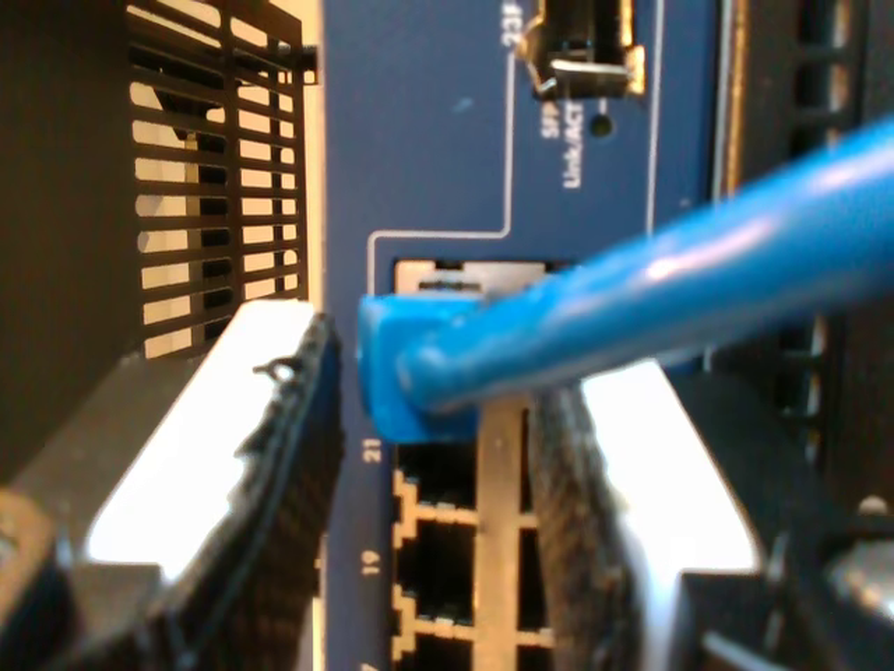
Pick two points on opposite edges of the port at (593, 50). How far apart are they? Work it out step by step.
Physical size ≈ 1.3 cm
Endpoints: (518, 50), (643, 50)
Size in pixels = 643 − 518 = 125 px
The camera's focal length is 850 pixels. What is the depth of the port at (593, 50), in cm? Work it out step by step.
Distance from the camera = focal length × physical size / size in pixels = 850 × 1.3 / 125 = 8.8 cm
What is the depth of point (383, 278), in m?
0.098
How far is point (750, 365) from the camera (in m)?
0.083
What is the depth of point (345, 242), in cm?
9.8
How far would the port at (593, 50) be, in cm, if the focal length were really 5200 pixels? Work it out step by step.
Distance from the camera = focal length × physical size / size in pixels = 5200 × 1.3 / 125 = 54.1 cm
